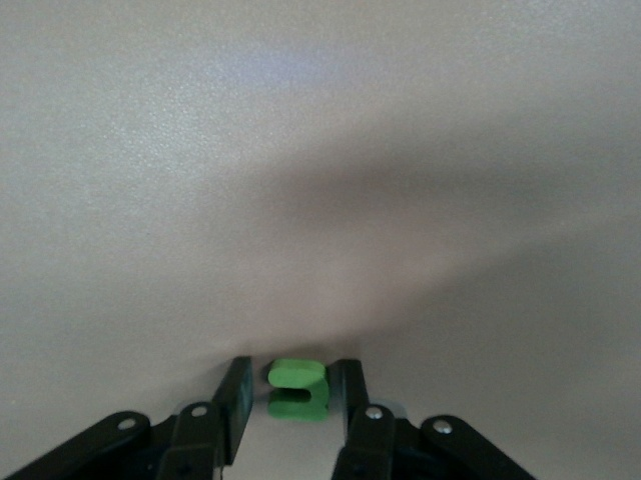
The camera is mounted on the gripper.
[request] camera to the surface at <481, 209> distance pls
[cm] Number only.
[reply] 14.1
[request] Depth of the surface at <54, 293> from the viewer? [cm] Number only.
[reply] 15.1
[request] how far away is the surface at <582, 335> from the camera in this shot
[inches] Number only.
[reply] 5.9
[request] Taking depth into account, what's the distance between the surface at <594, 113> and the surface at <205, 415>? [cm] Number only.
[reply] 16.2
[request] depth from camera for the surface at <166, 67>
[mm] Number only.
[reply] 133
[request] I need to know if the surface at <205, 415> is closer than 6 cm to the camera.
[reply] no
